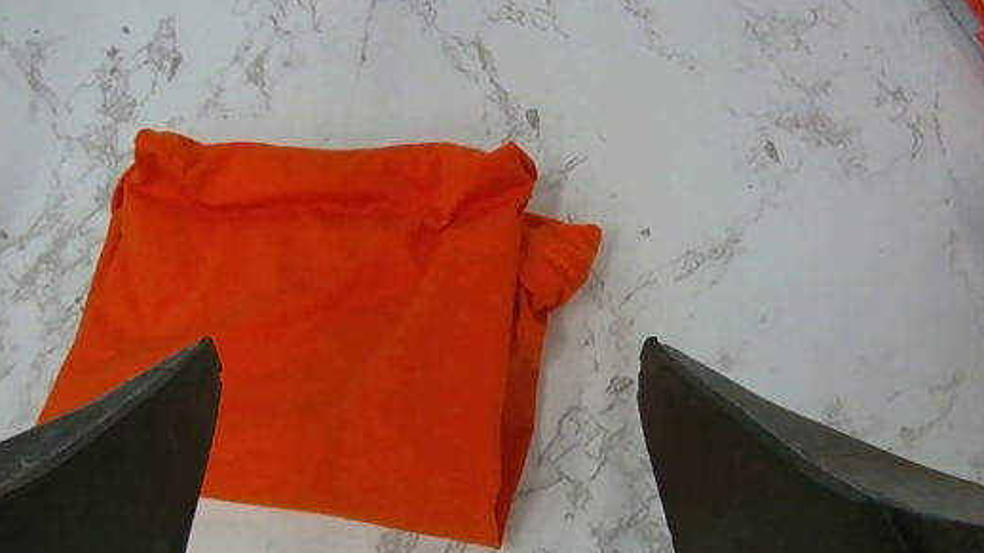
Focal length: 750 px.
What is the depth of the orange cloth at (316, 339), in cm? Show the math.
Physical size ≈ 18.1 cm
Endpoints: (263, 503), (378, 151)
Size in pixels = sqrt((378 - 263)^2 + (503 - 151)^2) = 370 px
Distance from the camera = focal length * physical size / size in pixels = 750 * 18.1 / 370 = 36.7 cm
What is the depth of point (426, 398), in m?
0.32
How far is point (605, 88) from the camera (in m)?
0.43
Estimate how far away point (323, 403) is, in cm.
33.0
